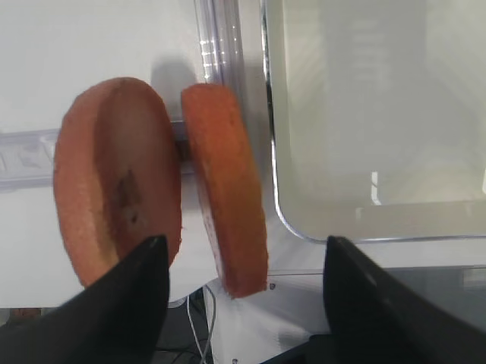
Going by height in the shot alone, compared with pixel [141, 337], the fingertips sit higher.
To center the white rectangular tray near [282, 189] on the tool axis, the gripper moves 2.3 centimeters right and 2.4 centimeters down.
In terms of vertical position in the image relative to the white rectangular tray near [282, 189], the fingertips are further down.
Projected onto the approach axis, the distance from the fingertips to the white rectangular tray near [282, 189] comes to 9.7 centimeters.
